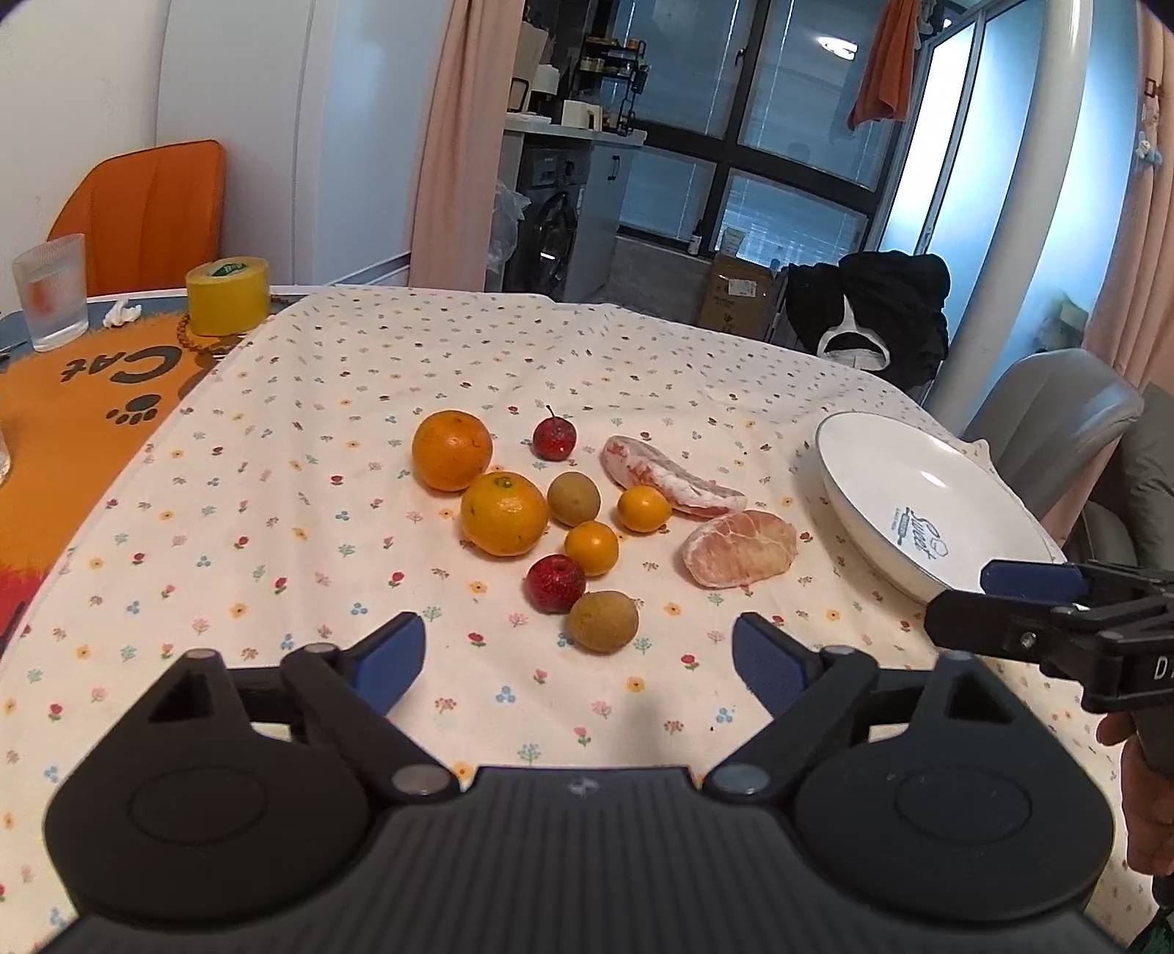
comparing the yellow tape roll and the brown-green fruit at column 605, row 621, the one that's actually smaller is the brown-green fruit.
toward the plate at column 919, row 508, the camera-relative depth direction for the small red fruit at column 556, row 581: farther
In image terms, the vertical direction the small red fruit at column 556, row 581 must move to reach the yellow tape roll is up.
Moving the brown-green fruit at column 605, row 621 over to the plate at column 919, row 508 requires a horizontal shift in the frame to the right.
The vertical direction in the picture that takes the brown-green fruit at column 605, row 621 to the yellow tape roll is up.
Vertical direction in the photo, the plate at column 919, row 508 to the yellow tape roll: up.
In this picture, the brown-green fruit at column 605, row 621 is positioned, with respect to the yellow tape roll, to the right.
